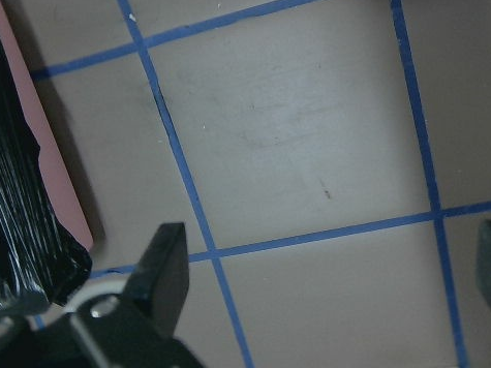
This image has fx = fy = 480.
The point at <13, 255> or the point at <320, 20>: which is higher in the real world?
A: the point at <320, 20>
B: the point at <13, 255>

B

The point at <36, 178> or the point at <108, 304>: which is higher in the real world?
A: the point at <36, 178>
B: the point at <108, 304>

B

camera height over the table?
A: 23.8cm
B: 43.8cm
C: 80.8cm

B

